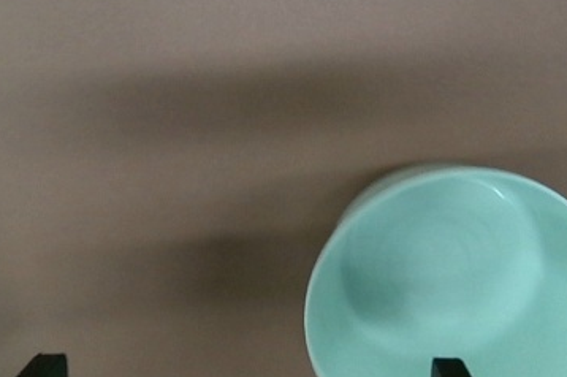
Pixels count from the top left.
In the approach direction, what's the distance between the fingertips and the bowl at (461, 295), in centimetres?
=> Looks like 12 cm.
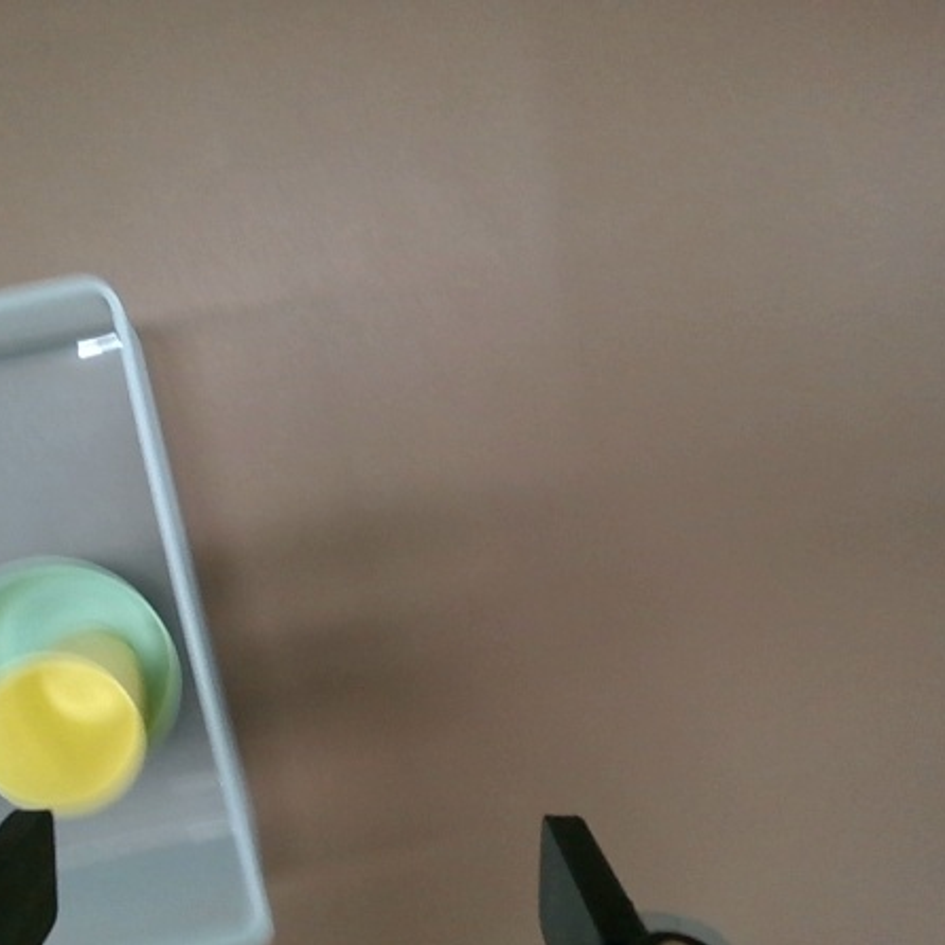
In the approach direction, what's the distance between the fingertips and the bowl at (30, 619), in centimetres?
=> Looks like 29 cm.
